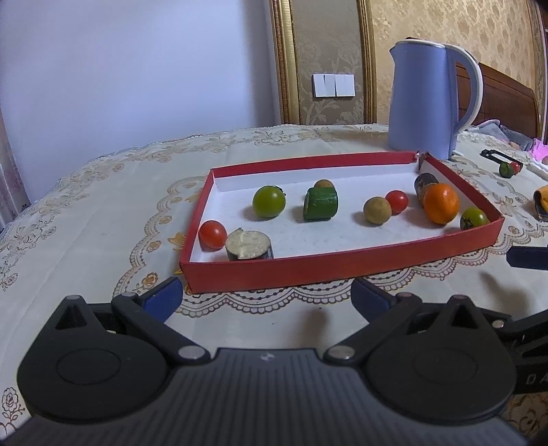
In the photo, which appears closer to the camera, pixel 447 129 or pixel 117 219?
pixel 117 219

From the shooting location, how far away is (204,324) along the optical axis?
6.62 inches

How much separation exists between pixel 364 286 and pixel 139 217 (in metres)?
0.295

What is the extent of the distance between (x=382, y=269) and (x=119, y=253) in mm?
263

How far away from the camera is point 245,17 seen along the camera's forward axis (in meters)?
0.734

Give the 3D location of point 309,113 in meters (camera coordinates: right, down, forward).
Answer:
(0.160, -0.383, 0.889)

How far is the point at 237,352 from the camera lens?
0.199ft

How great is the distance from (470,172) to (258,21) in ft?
2.829

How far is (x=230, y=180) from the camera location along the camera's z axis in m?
0.337

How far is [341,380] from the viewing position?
50 mm

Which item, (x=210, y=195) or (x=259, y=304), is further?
(x=210, y=195)

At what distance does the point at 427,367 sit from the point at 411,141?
473mm

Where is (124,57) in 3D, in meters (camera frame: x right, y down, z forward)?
(-0.529, -0.592, 0.703)

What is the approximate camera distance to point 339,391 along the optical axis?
47mm

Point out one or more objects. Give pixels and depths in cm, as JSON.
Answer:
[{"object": "brown round fruit", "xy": [377, 211], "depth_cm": 23.9}, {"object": "red tray", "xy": [343, 266], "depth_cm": 18.1}, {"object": "eggplant slice", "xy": [249, 244], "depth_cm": 19.3}, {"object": "blue kettle", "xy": [430, 100], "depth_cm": 35.7}]

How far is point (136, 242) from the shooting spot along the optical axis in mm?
263

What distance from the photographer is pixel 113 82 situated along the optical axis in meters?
0.738
